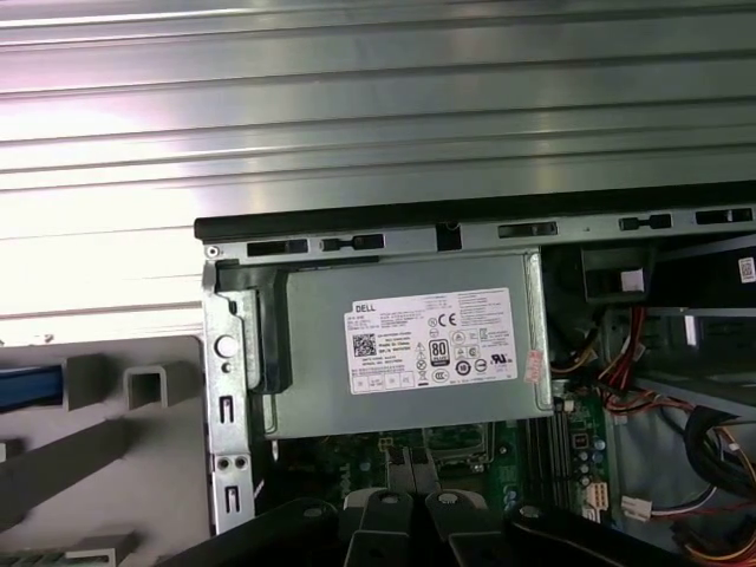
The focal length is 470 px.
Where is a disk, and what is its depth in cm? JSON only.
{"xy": [27, 386], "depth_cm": 29.7}
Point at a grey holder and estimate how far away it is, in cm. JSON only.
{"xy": [73, 458], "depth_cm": 29.9}
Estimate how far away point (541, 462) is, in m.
0.350
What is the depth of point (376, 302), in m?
0.216
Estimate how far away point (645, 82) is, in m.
0.391
